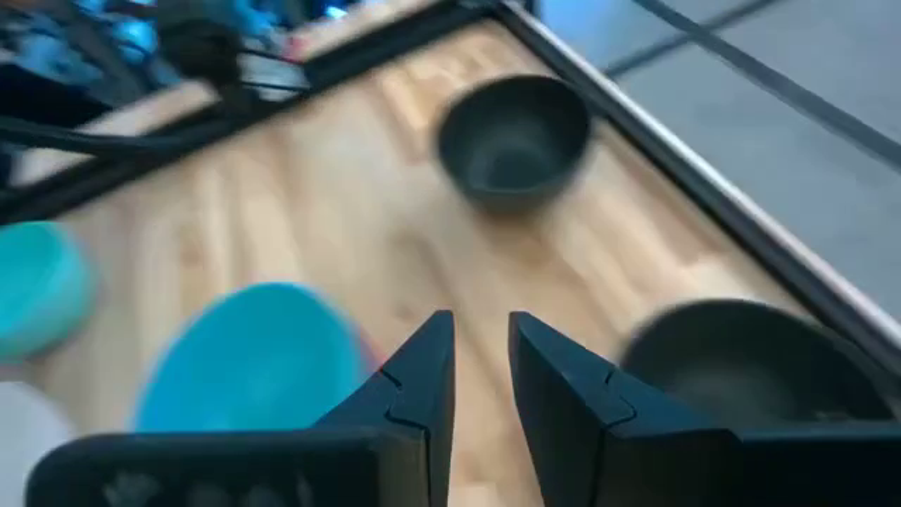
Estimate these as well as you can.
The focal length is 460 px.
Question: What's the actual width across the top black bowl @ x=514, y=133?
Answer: 139 millimeters

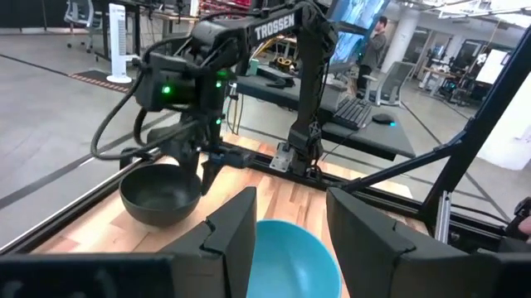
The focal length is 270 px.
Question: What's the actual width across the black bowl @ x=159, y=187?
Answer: 143 millimeters

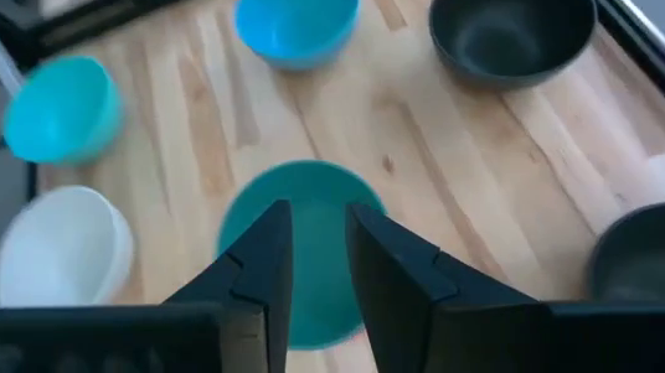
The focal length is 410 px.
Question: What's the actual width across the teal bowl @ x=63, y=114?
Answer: 147 millimeters

